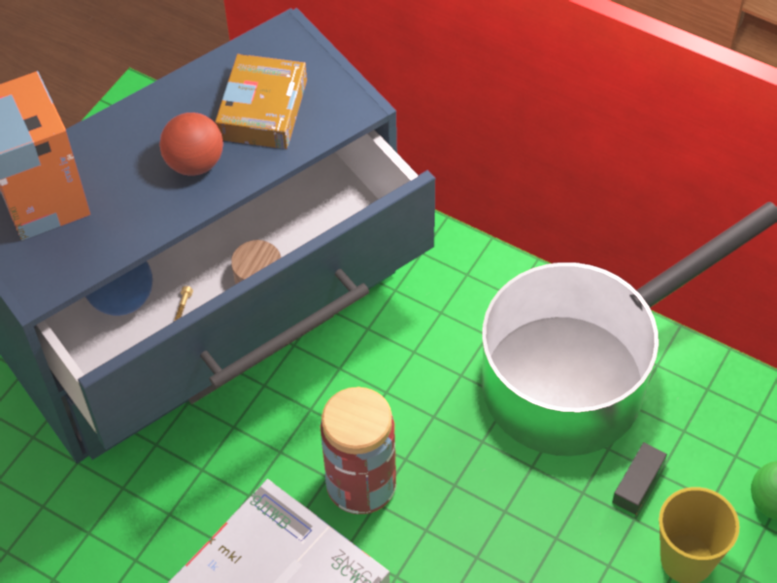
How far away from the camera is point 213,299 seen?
1.38 meters

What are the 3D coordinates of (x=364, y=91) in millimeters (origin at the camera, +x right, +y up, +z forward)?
(-23, 190, 1496)

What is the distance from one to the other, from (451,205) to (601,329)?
49.7cm

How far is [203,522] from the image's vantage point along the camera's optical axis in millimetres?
1531

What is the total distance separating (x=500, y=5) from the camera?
173.8 centimetres

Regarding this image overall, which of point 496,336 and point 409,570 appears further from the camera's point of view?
point 496,336

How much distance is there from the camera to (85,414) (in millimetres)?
1430

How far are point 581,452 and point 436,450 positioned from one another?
0.470 feet

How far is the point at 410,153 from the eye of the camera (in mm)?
2051

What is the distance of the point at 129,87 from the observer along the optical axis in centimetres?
184.2

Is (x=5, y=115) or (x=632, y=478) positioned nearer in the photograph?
(x=5, y=115)

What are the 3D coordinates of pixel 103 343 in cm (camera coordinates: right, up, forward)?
(-26.9, -4.9, 148.7)

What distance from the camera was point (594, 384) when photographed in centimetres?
160.4

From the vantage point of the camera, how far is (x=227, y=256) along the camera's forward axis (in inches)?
60.66

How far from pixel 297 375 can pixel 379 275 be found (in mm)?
170

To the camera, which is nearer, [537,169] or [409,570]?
[409,570]

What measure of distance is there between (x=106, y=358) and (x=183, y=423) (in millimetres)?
146
